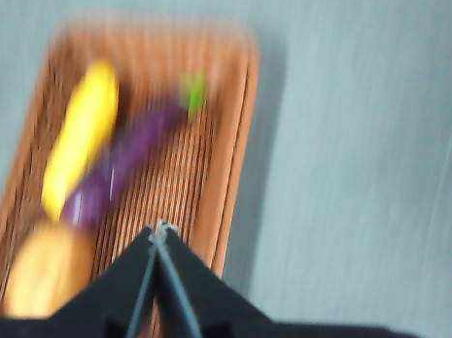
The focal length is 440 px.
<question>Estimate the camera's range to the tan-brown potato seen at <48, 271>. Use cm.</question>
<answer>32.4 cm, roughly.</answer>
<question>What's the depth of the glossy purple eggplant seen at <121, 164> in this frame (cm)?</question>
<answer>It's roughly 33.7 cm from the lens.</answer>
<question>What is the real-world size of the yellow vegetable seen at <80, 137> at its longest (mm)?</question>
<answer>Estimated 150 mm.</answer>
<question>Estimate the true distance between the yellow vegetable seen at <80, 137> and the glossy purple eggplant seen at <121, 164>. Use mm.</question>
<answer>52 mm or so.</answer>
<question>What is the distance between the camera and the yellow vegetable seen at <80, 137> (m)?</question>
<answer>It's about 0.367 m away.</answer>
